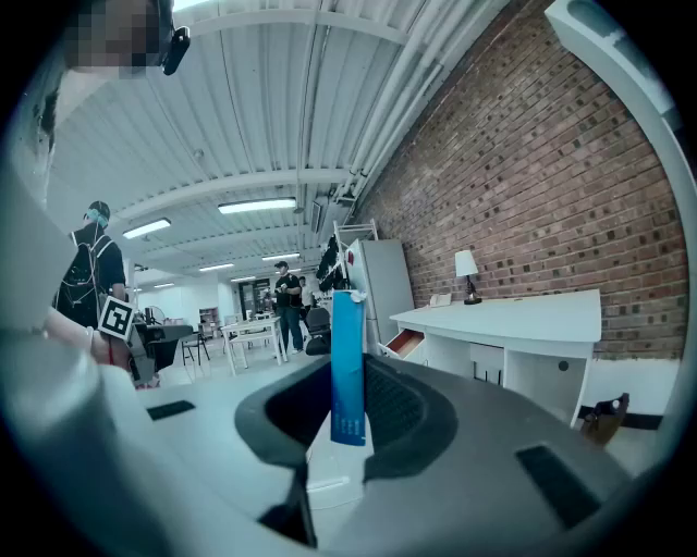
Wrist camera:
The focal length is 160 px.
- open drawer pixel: x=403, y=343
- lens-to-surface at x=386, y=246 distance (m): 1.74
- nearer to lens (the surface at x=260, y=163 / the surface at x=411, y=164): surface at x=411, y=164
